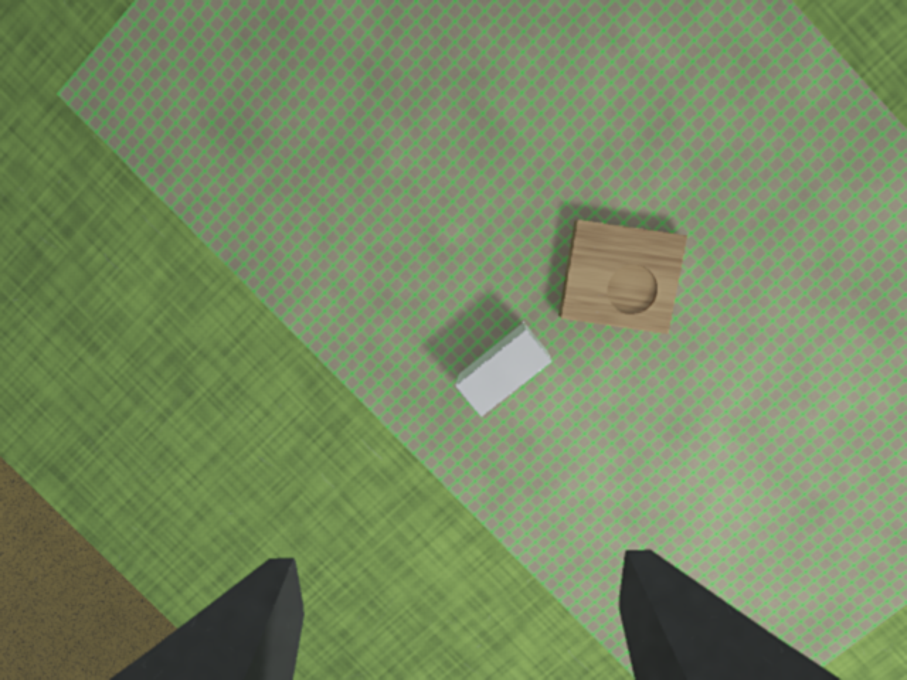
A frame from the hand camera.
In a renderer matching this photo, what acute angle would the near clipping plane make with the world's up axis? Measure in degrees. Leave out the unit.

80

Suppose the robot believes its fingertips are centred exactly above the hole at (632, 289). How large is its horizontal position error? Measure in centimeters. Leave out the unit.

10

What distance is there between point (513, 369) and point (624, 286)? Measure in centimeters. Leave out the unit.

9

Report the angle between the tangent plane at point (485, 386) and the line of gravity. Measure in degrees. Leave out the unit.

90

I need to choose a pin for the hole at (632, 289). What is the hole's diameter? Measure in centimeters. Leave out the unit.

3

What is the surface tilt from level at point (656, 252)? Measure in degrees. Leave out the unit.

0

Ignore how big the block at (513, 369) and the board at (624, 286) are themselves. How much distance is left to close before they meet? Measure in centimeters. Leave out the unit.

2

